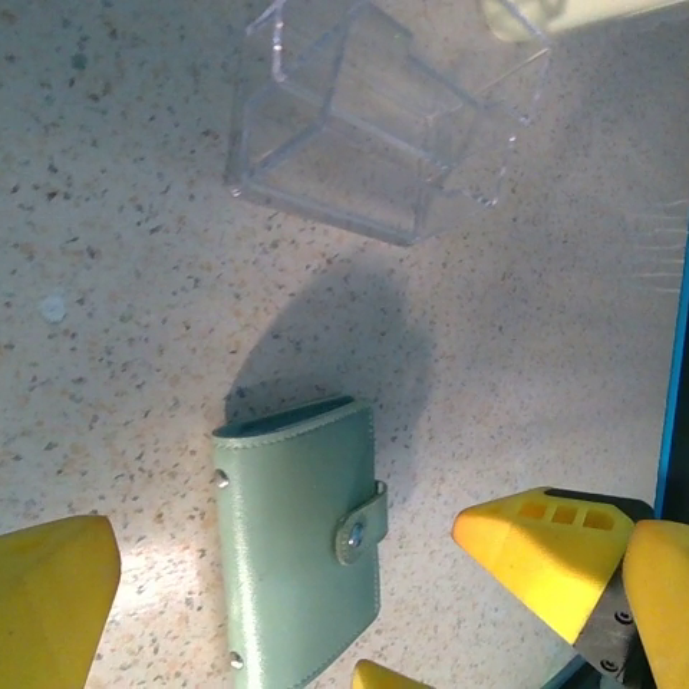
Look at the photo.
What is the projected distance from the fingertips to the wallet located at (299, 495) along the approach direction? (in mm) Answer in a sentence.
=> Along where the gripper points, the separation between its tips and the wallet is 92mm.
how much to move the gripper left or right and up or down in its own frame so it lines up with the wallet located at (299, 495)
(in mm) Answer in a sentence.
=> In the gripper frame, pointing the fingers straight at the wallet located at (299, 495) calls for a shift of 26mm left and 72mm down.
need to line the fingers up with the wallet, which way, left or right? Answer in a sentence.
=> Aligning the TCP with the wallet requires a shift to the left.
